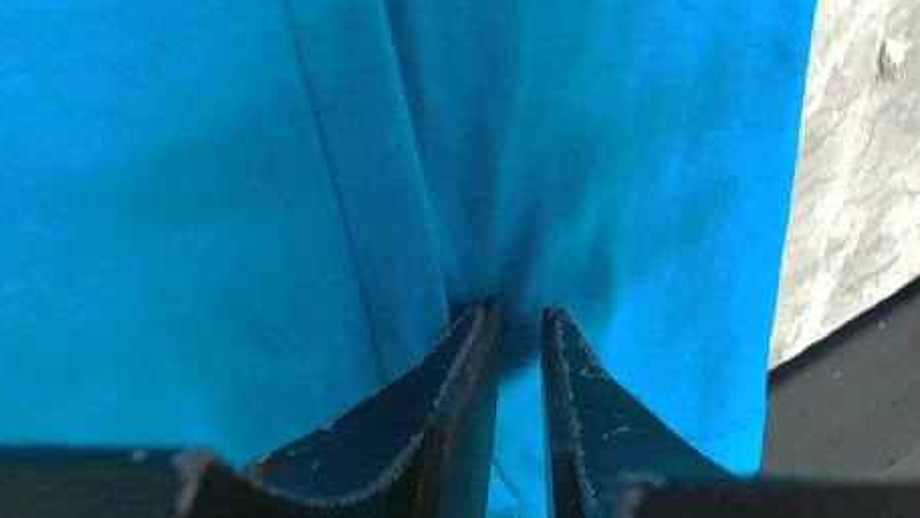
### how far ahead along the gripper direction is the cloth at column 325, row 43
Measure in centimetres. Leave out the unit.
1.4

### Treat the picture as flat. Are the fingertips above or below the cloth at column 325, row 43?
below

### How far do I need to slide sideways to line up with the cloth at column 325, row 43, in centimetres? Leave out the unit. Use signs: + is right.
-2.7

